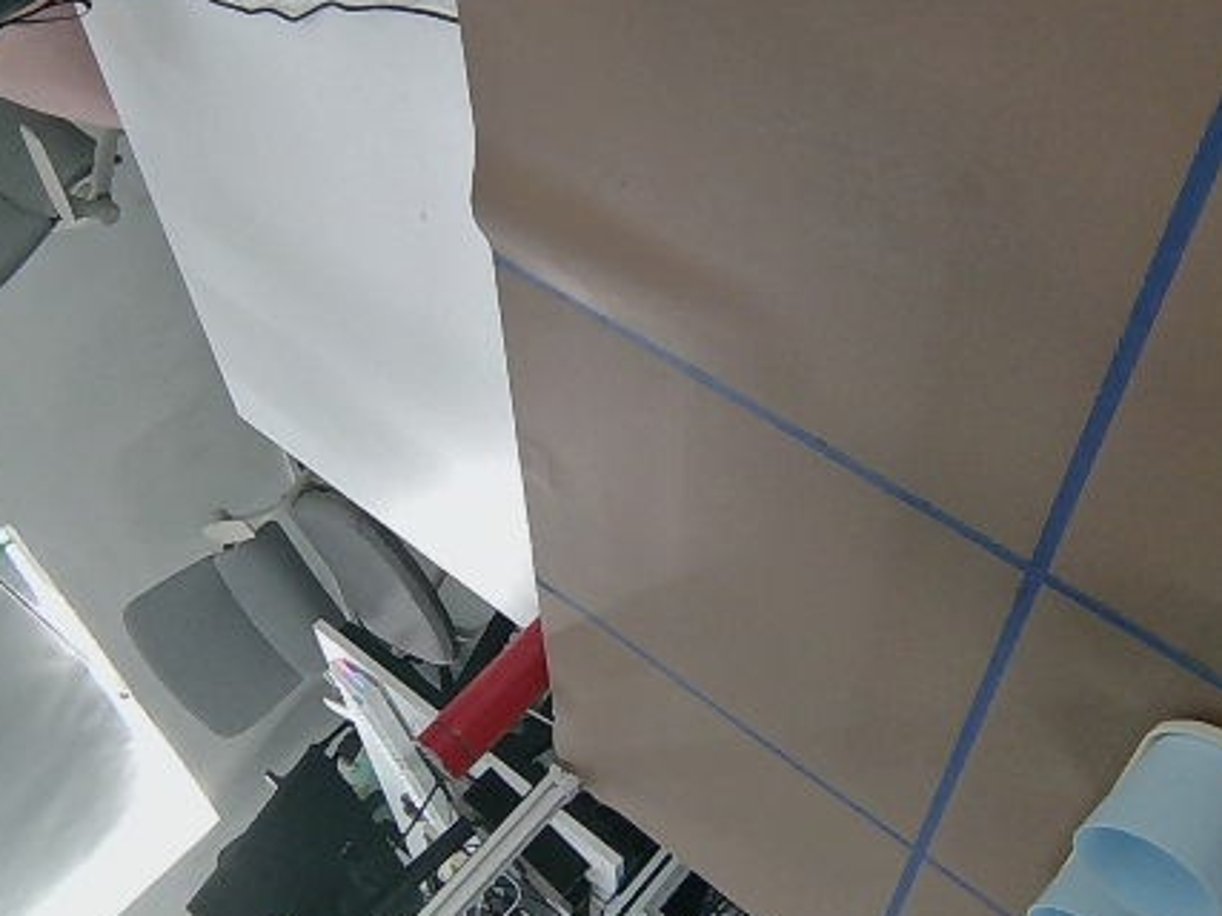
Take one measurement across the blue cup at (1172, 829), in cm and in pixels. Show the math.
Actual span ≈ 9.7 cm
Edges: (1133, 909), (1215, 745)
Apparent span = sqrt((1215 - 1133)^2 + (909 - 745)^2) = 183 px
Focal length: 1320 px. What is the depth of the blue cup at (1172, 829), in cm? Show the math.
Depth = focal length * actual span / apparent span = 1320 * 9.7 / 183 = 70.0 cm
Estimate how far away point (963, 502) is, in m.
0.712
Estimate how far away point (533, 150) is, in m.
0.768
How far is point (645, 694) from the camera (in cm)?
119.3
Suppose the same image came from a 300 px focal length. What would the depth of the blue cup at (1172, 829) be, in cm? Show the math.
Depth = focal length * actual span / apparent span = 300 * 9.7 / 183 = 15.9 cm
